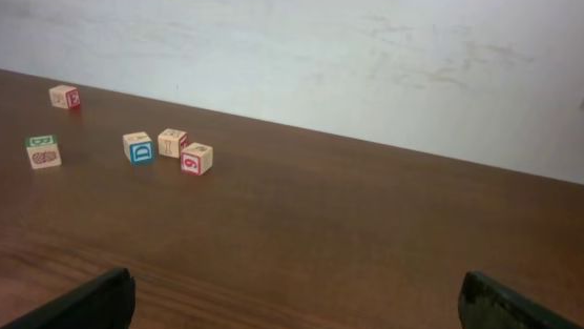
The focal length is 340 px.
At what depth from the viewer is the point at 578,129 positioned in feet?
1.803

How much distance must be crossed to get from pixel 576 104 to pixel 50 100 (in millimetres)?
886

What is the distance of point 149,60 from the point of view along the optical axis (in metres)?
0.643

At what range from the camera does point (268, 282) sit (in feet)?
1.041

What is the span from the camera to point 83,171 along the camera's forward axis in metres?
0.431

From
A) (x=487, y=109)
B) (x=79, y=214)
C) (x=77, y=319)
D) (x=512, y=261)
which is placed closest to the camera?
(x=77, y=319)

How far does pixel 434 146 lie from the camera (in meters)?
0.612

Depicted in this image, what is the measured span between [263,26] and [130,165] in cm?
31.0

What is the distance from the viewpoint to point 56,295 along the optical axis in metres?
0.277

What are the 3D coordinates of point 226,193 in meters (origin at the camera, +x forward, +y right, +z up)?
(0.430, -0.082, -0.037)

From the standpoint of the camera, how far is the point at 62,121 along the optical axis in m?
0.544

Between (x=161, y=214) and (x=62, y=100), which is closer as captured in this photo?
(x=161, y=214)

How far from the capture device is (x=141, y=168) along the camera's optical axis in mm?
455

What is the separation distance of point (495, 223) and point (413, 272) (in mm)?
181

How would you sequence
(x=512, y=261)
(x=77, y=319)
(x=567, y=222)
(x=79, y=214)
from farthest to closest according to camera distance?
(x=567, y=222)
(x=512, y=261)
(x=79, y=214)
(x=77, y=319)

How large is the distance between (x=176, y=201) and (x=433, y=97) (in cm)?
44.0

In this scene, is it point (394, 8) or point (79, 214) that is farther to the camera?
point (394, 8)

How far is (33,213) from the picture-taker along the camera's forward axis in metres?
0.354

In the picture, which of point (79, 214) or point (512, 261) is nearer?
point (79, 214)

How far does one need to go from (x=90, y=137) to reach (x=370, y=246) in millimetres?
432

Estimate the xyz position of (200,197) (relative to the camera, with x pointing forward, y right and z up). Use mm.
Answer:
(418, -112, -40)

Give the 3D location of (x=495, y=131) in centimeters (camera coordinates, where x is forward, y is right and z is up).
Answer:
(57.8, 34.9, 5.6)

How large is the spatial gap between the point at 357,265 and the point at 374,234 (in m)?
0.059
